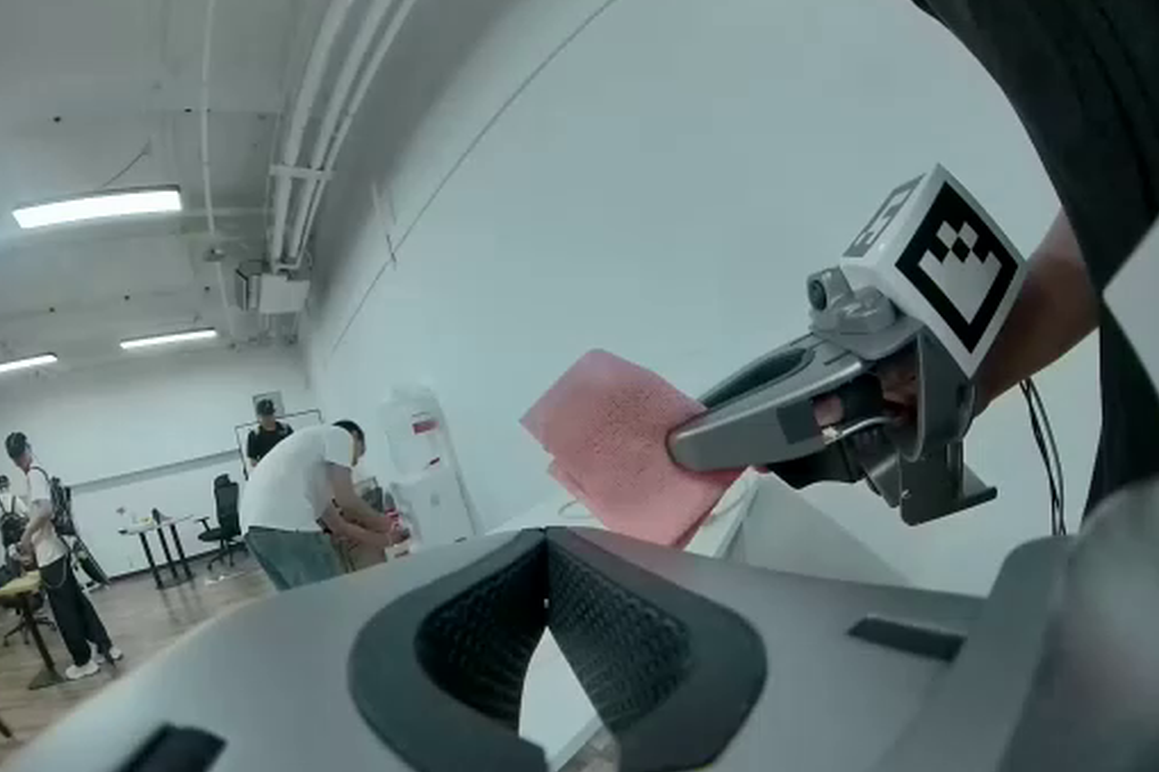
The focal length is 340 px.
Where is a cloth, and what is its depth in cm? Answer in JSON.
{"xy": [609, 413], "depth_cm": 19.0}
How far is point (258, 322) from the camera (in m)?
4.161
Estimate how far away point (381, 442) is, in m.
2.688
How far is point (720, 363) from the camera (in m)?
0.811
